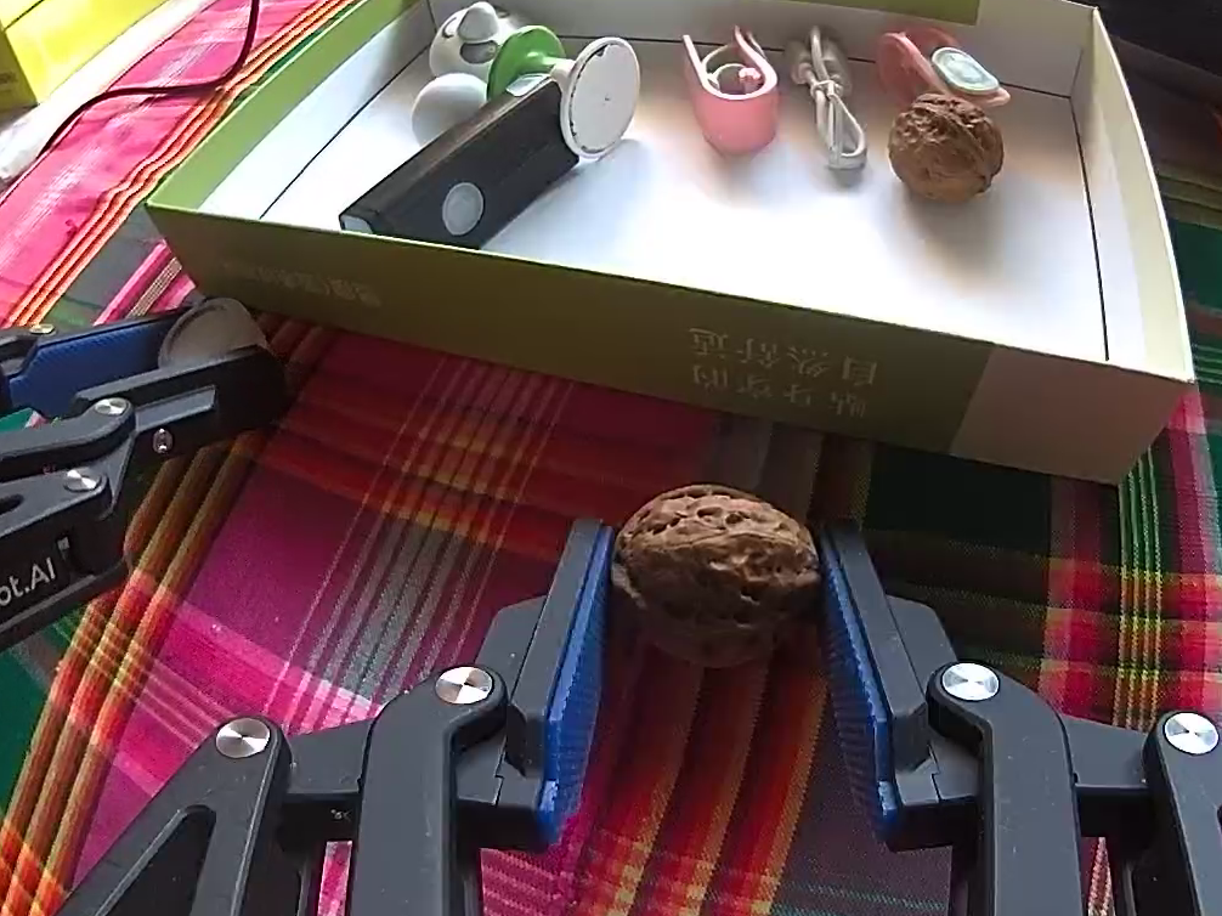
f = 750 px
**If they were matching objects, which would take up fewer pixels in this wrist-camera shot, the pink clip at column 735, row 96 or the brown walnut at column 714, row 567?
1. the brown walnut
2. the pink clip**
2

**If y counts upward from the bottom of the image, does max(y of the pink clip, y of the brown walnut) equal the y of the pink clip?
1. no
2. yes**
2

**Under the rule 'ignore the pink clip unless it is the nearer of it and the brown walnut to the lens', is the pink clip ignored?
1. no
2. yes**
2

